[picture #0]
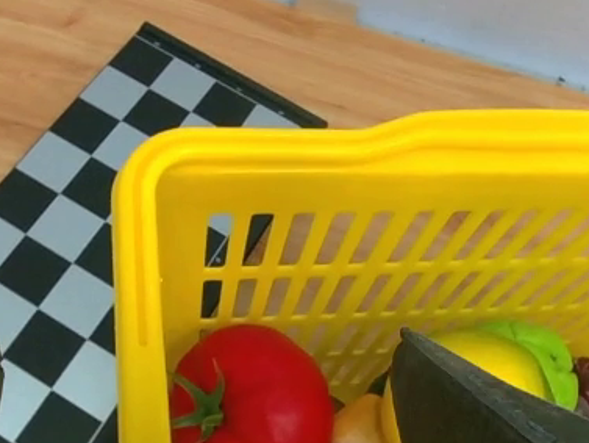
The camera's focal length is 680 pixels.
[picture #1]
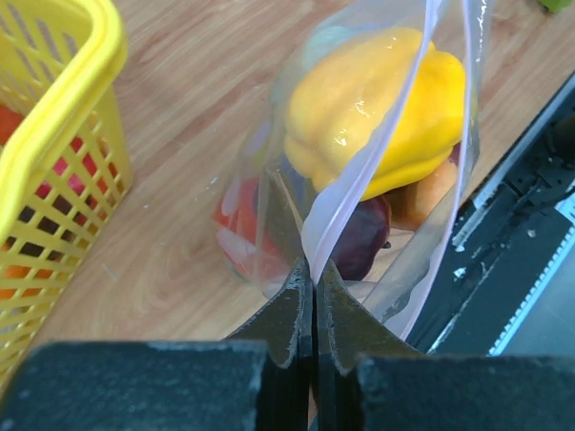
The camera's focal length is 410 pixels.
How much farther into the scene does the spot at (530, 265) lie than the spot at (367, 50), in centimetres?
28.3cm.

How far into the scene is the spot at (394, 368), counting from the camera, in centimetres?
Approximately 3.3cm.

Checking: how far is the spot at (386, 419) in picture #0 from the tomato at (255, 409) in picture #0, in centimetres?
I'd say 6.9cm.

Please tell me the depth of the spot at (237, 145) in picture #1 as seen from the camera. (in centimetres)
44.1cm, roughly.

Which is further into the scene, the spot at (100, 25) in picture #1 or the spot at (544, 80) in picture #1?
The spot at (544, 80) in picture #1 is the farther one.

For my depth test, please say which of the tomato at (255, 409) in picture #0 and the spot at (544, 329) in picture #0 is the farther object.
Probably the spot at (544, 329) in picture #0.

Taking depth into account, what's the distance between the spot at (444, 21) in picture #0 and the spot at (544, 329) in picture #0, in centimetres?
I get 34.8cm.

